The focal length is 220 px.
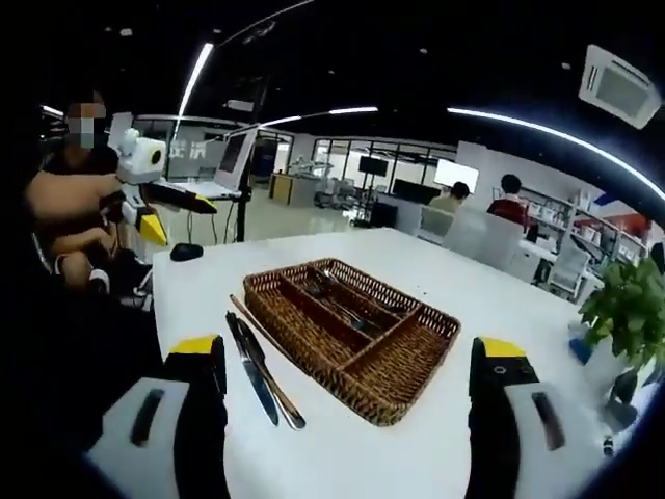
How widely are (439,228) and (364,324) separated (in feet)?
6.410

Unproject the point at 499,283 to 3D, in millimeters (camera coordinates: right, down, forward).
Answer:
(634, 168, 726)

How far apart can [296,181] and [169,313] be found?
509.5cm

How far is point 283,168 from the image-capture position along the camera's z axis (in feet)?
18.915

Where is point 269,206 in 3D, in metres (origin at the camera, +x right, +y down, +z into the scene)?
(-1.769, -0.853, 4.955)

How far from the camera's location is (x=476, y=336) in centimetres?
39.3

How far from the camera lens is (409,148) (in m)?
5.387

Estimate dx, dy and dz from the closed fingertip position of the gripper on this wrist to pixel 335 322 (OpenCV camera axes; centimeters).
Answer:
(-2.6, 7.5, 21.2)

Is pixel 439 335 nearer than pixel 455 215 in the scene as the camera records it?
Yes

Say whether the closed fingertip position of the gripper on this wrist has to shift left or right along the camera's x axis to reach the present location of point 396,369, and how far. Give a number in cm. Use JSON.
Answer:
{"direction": "right", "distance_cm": 6.9}

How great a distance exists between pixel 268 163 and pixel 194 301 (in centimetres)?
610.0

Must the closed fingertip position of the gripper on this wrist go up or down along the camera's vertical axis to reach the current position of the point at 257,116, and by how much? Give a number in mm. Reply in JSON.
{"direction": "up", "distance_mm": 542}

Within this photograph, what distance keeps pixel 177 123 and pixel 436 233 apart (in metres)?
6.700

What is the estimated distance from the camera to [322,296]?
1.495ft

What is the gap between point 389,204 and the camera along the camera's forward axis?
4746 millimetres

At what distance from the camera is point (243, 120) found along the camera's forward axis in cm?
508.6

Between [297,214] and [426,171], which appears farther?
[426,171]

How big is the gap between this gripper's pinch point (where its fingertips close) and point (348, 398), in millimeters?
166

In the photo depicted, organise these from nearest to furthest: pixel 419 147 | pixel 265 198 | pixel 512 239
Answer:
pixel 512 239 → pixel 419 147 → pixel 265 198

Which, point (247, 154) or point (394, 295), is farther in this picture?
point (247, 154)

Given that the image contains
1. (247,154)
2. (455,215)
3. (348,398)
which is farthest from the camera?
(455,215)

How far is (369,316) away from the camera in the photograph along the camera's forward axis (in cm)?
39.5

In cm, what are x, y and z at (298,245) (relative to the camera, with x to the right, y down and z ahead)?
(-15.7, 1.2, 74.5)

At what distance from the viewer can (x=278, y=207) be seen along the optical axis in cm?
496.9

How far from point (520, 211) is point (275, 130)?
235.17 inches

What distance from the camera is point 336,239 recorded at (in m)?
0.886

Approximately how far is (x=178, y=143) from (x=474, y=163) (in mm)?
7765
